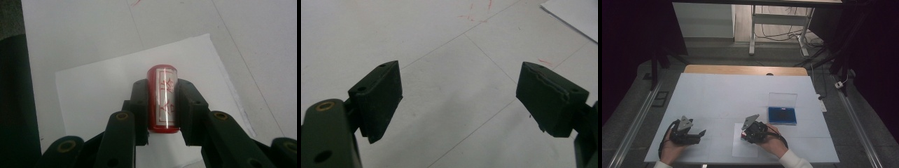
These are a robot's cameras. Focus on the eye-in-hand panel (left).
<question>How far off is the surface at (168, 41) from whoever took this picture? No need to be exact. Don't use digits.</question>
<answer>One hundred fifty-four millimetres</answer>
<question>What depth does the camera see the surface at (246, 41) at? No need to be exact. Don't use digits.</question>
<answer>One hundred fifty-seven millimetres</answer>
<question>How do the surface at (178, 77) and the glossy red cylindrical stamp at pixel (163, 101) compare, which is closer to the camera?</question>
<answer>The glossy red cylindrical stamp at pixel (163, 101)</answer>
